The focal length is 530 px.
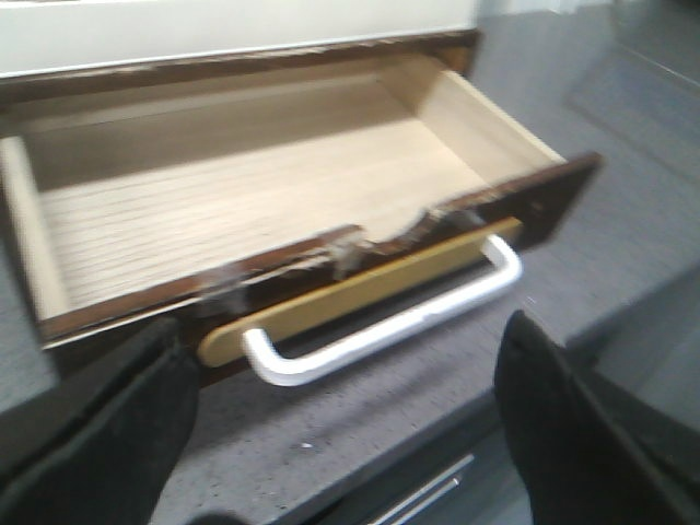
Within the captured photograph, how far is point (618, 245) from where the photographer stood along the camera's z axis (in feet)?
1.856

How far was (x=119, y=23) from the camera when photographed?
0.280 metres

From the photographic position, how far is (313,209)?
364mm

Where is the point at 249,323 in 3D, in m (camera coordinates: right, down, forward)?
(-0.045, 0.038, 0.239)

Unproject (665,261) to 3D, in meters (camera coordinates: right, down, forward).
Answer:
(0.323, 0.024, 0.555)

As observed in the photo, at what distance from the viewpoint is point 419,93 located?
45.0 cm

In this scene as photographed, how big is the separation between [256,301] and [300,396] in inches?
7.05

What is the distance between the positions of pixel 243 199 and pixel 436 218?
0.479 feet

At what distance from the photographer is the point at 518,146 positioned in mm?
382

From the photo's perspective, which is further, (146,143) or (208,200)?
(146,143)

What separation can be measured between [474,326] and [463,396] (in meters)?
0.071

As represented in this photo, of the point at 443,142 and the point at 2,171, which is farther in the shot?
the point at 443,142

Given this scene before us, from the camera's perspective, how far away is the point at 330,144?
418mm

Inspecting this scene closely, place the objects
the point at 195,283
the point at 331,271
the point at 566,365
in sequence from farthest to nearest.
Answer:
the point at 331,271 → the point at 195,283 → the point at 566,365

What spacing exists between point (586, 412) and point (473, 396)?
1.148ft

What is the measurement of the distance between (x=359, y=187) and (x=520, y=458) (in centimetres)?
29.7

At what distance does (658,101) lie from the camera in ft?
2.747

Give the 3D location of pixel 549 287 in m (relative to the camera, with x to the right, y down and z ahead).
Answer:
(0.187, 0.046, 0.507)

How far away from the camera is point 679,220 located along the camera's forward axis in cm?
61.2

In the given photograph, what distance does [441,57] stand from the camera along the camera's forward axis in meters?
0.418

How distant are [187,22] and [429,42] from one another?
170 millimetres

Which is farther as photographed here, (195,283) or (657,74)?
(657,74)

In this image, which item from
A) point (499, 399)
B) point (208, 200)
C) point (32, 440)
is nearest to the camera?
point (32, 440)
